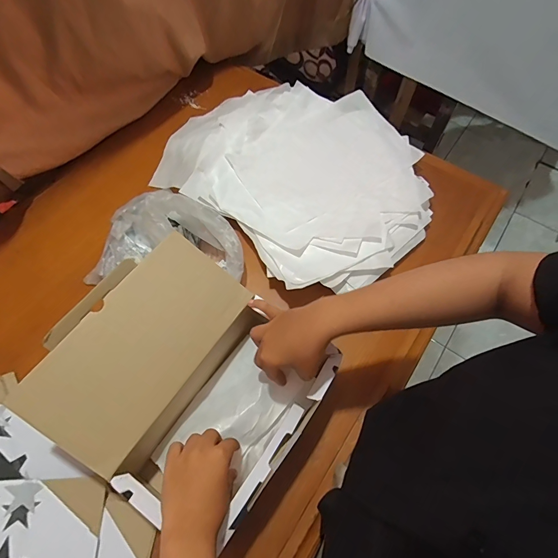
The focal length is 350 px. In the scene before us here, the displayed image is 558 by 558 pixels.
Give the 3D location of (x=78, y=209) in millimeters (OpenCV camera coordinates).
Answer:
(-406, -140, 705)

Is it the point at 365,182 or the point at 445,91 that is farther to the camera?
the point at 445,91

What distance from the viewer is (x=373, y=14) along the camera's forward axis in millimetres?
896

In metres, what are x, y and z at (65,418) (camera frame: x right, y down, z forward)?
(-0.244, 0.158, 0.397)

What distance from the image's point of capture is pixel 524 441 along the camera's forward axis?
38.3cm

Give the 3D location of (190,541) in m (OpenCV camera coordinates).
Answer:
(-0.081, 0.239, 0.319)

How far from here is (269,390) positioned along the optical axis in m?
0.487

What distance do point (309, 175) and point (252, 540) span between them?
0.603 m

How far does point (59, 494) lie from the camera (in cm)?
45.0

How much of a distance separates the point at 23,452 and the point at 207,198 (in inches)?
18.59

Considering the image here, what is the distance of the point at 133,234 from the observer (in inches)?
23.09

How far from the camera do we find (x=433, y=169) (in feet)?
2.333

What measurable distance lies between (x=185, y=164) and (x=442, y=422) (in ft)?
2.088

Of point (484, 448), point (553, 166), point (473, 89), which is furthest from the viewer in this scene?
point (553, 166)

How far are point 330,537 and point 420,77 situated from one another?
1054 mm

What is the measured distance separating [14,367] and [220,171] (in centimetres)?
47.9

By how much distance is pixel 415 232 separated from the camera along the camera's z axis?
0.634m

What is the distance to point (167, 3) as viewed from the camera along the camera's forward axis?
2.137 feet

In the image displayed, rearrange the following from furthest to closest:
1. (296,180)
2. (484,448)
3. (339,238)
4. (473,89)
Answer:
1. (473,89)
2. (296,180)
3. (339,238)
4. (484,448)

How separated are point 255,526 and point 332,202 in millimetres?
530

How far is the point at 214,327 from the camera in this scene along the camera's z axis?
0.487 metres

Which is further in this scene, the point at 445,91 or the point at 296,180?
the point at 445,91

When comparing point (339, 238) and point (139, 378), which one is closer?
point (139, 378)
